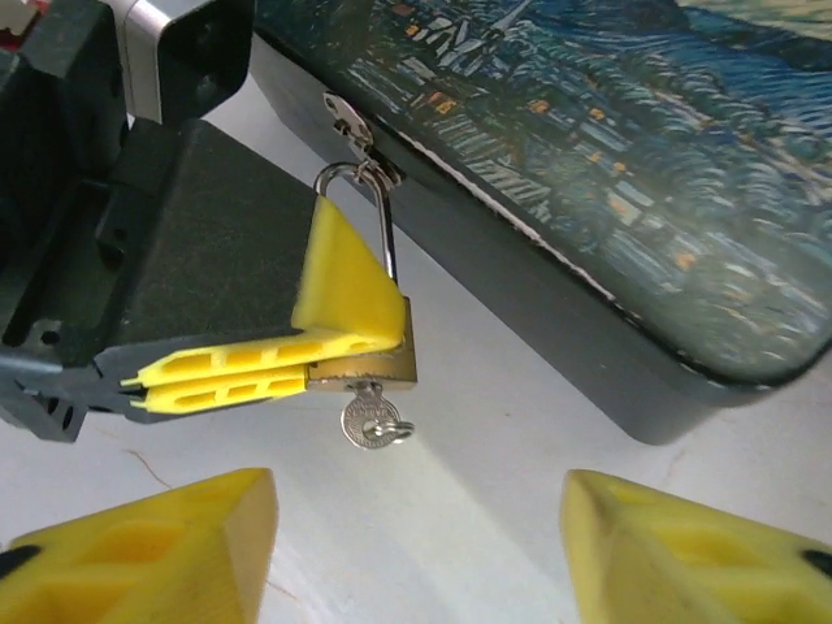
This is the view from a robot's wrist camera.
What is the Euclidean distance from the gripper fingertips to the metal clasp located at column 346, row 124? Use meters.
0.106 meters.
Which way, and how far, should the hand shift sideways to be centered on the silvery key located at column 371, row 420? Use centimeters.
1.3 centimeters left.
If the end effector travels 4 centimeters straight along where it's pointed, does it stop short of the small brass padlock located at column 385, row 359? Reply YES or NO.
YES.
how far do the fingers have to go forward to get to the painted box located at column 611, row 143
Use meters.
0.049 meters.
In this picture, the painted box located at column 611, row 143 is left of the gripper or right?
Right.
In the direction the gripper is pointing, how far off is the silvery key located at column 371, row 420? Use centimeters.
3.6 centimeters.
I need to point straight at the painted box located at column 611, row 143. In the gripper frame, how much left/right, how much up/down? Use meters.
0.042 meters right, 0.055 meters up.
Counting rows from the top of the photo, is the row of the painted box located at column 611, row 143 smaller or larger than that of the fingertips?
Smaller.
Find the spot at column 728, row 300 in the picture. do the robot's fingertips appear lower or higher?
Lower.
